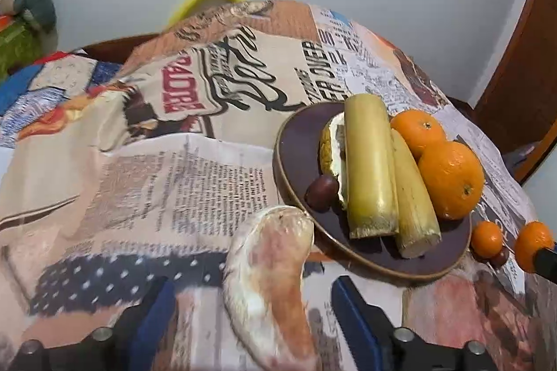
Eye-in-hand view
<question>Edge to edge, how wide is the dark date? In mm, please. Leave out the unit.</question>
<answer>26</answer>
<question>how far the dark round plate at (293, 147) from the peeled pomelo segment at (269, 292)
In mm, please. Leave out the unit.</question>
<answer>120</answer>
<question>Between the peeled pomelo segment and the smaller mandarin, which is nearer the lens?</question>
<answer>peeled pomelo segment</answer>
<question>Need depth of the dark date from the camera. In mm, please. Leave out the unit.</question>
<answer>175</answer>
